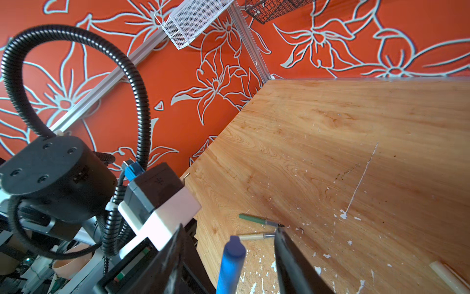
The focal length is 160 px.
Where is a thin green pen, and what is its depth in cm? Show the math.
Location: (251, 218)
Opposite edges: (238, 214), (282, 226)
Size in pixels = sqrt((282 - 238)**2 + (226 - 214)**2) = 46 px
Actual size ~ 11.2 cm
Depth = focal length * actual size / size in pixels = 160 * 11.2 / 46 = 39.0 cm
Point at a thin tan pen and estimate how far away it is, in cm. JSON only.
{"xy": [254, 237], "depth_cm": 37.7}
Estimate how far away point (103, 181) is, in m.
0.167
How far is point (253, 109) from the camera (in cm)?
74.4
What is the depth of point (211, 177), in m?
0.614
